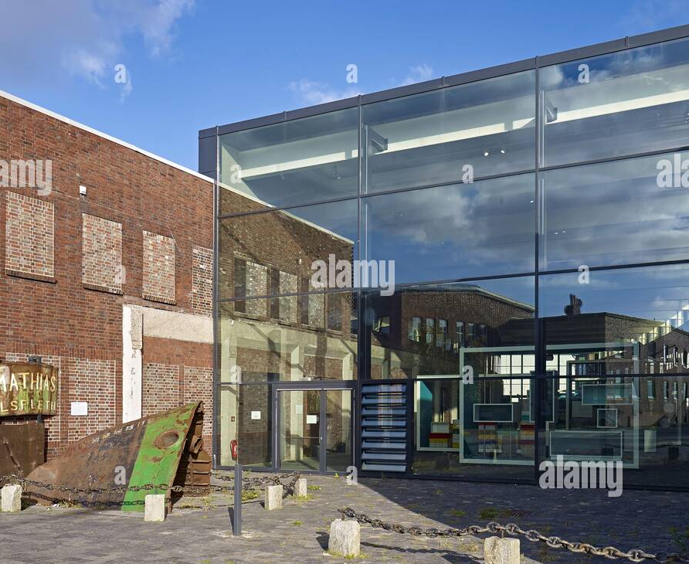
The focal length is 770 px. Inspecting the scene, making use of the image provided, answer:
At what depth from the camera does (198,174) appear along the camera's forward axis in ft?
73.2

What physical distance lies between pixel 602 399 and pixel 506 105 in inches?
278

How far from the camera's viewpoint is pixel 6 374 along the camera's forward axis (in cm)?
1672

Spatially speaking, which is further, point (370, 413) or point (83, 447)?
point (370, 413)

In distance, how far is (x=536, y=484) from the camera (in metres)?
16.4

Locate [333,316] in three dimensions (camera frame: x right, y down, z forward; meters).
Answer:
(-0.28, 0.88, 19.47)

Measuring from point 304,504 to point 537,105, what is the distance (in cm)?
1022

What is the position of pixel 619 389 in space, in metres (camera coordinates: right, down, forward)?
(5.82, 2.26, 16.06)

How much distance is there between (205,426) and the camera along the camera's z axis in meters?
21.6

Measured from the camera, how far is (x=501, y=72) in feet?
58.9

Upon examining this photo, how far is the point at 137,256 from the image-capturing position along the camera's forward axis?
67.5ft

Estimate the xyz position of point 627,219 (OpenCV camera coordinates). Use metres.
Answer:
(6.10, -1.34, 16.50)

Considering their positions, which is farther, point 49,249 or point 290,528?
point 49,249

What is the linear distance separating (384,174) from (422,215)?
1.51 m

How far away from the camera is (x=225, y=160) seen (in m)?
21.9

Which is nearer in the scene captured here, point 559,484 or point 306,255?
point 559,484

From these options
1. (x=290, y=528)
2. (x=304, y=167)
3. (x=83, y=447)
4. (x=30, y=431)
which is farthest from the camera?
(x=304, y=167)

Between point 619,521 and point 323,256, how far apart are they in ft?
33.7

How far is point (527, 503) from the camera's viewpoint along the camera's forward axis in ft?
45.6

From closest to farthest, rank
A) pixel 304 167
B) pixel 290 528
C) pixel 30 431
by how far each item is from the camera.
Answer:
pixel 290 528 → pixel 30 431 → pixel 304 167

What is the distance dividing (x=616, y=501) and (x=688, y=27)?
9.86m

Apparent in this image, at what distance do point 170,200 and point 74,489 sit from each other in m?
10.1

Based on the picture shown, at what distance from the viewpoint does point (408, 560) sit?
896 cm
